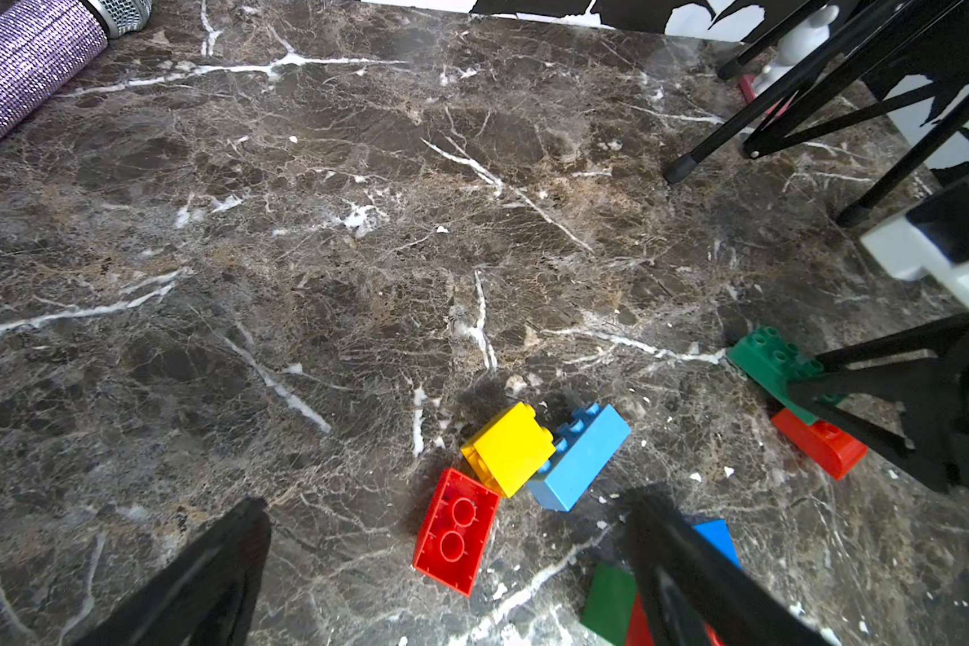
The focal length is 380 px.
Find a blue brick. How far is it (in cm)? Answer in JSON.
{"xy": [589, 442], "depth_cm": 22.2}
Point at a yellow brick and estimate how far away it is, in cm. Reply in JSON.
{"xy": [510, 447], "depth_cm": 21.2}
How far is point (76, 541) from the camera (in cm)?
18.5
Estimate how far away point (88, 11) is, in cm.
26.6
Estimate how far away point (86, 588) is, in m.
0.179
